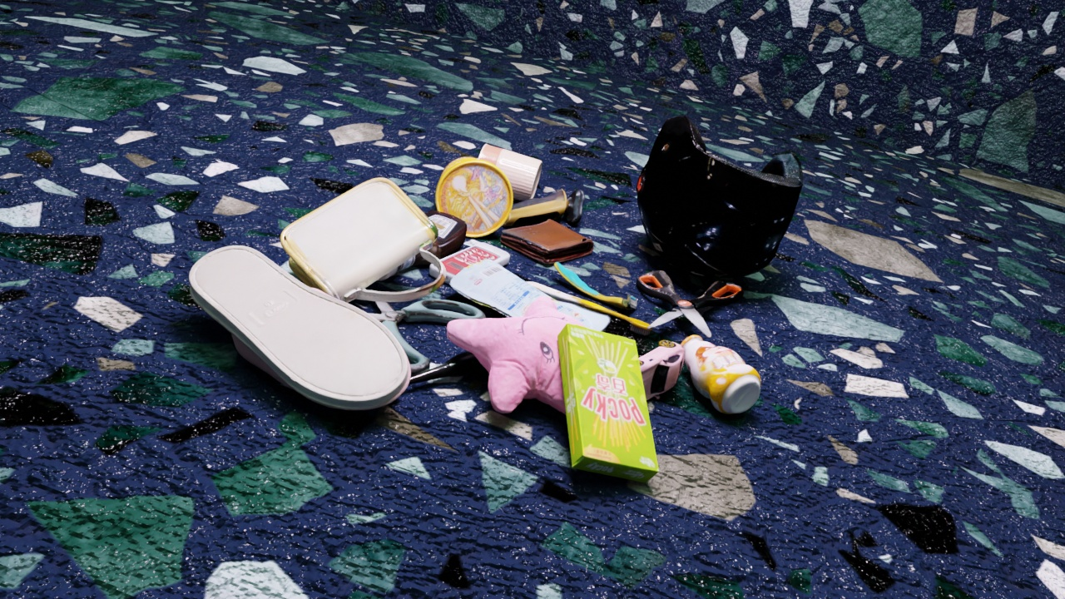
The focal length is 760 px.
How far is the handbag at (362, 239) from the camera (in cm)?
92.7
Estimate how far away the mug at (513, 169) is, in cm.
138.2
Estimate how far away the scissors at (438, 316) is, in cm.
87.6
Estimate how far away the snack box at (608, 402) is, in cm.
75.3
